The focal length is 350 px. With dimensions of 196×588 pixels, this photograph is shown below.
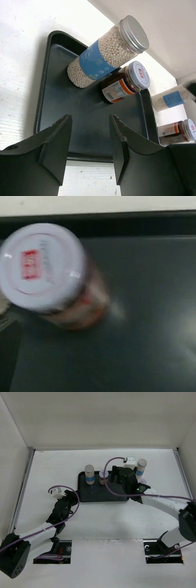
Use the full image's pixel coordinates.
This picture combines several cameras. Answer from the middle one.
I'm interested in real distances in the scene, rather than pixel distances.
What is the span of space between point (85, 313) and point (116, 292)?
54 mm

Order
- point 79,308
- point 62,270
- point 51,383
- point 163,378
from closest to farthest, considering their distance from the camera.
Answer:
point 62,270 → point 79,308 → point 163,378 → point 51,383

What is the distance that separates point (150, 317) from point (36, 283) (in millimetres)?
117

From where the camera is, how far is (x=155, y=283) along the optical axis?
31.1 centimetres

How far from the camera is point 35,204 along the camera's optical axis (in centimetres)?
36.1

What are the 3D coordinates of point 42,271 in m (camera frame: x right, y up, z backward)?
(-0.036, 0.015, -0.232)

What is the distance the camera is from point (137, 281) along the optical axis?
31.5 cm

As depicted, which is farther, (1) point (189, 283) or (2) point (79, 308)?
(1) point (189, 283)

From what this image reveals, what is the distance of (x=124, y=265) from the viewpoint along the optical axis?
0.322 meters

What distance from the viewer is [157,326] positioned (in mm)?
301

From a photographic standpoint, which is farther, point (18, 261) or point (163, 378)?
point (163, 378)

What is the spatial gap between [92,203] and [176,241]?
0.094 meters

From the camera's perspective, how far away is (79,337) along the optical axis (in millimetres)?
315

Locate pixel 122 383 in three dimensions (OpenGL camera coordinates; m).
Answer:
(0.021, -0.076, -0.296)

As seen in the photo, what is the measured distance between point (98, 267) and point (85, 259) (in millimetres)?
94

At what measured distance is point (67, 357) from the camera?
0.313m

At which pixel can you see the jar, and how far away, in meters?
(48,276), 0.230 meters

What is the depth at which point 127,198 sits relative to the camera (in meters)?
0.339
